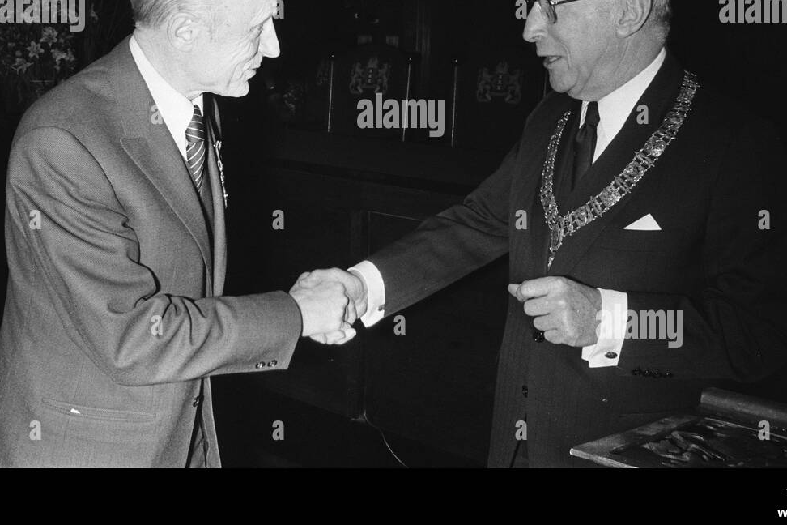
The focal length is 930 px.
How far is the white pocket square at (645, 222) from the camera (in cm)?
155.8
